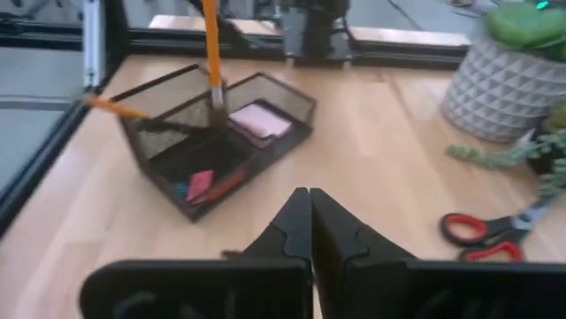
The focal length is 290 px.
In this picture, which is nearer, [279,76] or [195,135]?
[195,135]

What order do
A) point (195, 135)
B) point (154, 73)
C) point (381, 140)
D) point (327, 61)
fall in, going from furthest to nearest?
point (327, 61) → point (154, 73) → point (381, 140) → point (195, 135)

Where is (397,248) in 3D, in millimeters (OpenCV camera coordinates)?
(26, 20, 64)

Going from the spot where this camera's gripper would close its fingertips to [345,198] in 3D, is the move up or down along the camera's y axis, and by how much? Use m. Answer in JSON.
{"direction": "down", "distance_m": 0.027}

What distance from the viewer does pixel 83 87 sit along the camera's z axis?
43.2cm

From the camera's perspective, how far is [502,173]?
0.381 m

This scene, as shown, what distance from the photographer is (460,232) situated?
30.9 centimetres

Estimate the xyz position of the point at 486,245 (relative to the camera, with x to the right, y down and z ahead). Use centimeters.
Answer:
(21.3, 9.0, 29.4)

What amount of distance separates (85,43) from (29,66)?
6.992ft

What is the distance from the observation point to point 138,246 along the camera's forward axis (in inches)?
10.67

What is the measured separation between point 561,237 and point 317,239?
1.269 ft

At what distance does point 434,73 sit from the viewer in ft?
1.843

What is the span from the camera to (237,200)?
318mm

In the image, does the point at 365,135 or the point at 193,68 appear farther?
the point at 365,135

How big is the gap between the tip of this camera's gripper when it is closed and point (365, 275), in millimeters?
57

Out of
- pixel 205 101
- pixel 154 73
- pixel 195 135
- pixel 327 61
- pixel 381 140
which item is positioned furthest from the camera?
pixel 327 61

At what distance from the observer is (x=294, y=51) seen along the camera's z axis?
1.729 feet

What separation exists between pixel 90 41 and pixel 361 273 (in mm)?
537

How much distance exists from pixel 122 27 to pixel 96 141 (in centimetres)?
24.5

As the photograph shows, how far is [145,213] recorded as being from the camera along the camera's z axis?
29.6cm

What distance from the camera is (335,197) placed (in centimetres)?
33.2

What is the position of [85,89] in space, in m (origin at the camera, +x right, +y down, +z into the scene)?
(-0.297, -0.104, 0.428)

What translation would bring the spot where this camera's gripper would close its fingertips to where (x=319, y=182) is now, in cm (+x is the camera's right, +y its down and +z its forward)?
(3.5, 1.0, 23.6)

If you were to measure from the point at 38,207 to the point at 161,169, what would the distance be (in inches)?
5.00

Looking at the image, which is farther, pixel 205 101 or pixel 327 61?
pixel 327 61

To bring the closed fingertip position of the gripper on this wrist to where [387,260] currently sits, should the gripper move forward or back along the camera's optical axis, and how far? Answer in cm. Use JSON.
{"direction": "back", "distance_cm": 5.2}

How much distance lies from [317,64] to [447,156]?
284 mm
